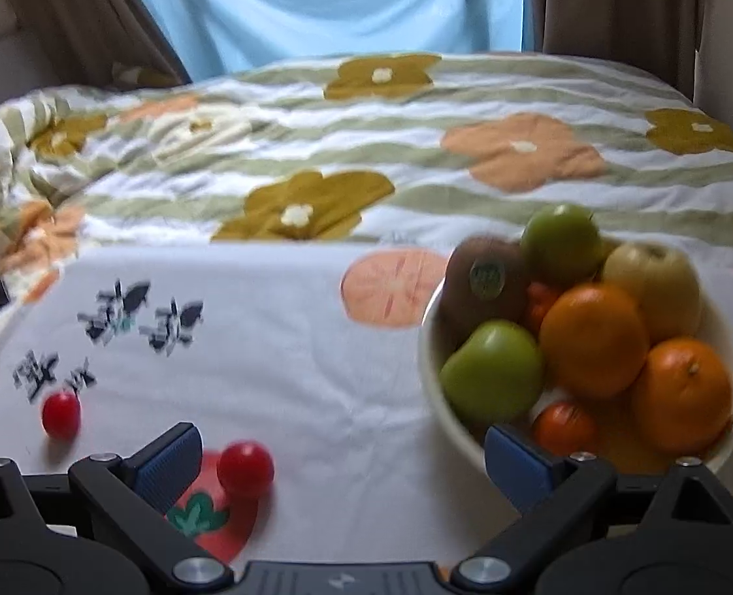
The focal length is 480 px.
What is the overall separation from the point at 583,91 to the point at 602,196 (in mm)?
407

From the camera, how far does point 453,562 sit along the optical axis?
21.1 cm

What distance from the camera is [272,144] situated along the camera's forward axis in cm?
97.0

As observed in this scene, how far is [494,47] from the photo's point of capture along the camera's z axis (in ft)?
4.63

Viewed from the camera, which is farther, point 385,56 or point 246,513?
point 385,56

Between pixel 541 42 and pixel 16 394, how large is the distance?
5.027ft

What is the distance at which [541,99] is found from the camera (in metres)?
0.93

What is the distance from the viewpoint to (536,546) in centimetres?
6.3

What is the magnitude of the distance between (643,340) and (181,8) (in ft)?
5.75

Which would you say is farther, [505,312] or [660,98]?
[660,98]

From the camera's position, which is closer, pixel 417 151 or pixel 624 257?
pixel 624 257

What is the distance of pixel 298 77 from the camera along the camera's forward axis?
1.19 meters

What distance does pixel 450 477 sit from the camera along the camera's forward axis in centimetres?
24.4

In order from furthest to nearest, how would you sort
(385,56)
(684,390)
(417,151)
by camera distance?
(385,56)
(417,151)
(684,390)

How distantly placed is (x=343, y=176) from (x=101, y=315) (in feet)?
1.71

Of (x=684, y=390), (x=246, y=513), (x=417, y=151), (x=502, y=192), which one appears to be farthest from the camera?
(x=417, y=151)

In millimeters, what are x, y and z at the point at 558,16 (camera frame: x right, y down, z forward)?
(561, -809, 1156)

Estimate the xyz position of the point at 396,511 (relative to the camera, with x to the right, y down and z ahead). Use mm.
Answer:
(17, 110, 235)

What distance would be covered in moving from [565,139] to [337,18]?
96.2cm

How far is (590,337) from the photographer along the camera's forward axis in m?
0.22

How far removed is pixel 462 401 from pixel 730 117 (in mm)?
1266

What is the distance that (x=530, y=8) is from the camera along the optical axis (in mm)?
1220

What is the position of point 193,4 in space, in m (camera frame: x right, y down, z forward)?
(-0.581, -1.026, 1.391)
